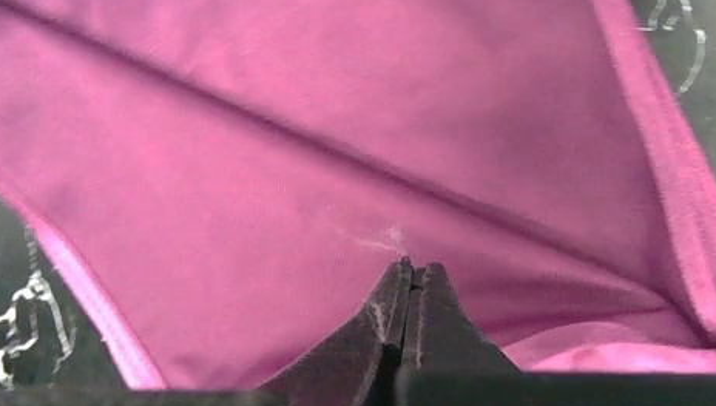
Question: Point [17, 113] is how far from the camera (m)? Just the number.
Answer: 0.267

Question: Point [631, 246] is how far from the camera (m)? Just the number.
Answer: 0.187

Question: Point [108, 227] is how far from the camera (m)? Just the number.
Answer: 0.275

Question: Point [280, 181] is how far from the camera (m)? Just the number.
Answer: 0.233

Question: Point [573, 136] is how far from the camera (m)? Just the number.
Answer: 0.185

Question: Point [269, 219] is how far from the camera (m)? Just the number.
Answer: 0.241

